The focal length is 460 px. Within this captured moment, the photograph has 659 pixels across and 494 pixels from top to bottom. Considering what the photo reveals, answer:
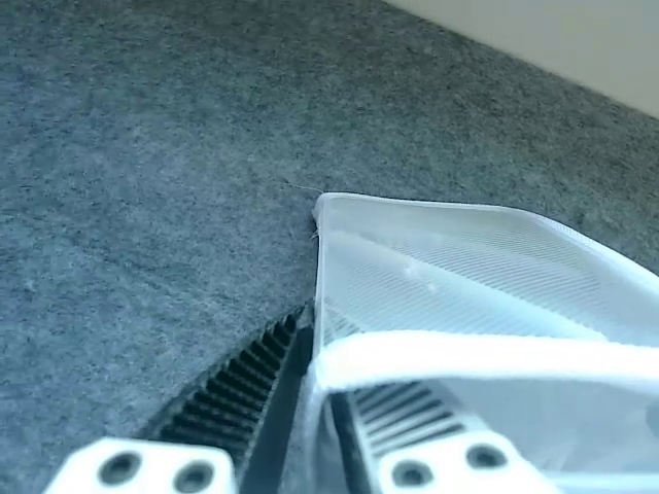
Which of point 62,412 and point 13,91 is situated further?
point 13,91

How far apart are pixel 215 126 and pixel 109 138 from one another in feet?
0.227

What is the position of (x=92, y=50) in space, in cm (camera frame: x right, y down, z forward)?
(-17.3, -14.1, 34.1)

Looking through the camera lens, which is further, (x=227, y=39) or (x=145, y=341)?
(x=227, y=39)

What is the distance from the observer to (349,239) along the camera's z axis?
0.281 metres

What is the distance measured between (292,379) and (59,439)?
6.65 inches

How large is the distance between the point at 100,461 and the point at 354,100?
33.6 centimetres

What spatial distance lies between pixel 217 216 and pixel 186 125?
0.078 metres

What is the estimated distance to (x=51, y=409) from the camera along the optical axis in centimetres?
22.5

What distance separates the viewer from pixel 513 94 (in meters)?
0.409

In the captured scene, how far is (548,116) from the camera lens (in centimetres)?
40.2

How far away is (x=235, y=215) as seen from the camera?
11.70 inches

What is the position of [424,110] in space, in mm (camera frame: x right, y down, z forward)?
(77, -109, 379)

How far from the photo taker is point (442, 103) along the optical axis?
387 mm

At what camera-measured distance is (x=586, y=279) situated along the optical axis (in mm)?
302

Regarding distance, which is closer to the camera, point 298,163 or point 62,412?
point 62,412

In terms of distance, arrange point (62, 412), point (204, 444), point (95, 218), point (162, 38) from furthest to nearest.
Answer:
point (162, 38)
point (95, 218)
point (62, 412)
point (204, 444)

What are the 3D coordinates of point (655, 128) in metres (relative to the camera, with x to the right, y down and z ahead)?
(0.294, -0.105, 0.419)

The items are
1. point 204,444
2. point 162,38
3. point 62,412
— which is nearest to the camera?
point 204,444

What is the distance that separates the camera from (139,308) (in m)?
0.257

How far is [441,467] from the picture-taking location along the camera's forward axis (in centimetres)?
7.4

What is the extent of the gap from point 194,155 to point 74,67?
0.112 metres

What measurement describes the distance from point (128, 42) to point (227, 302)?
0.223m
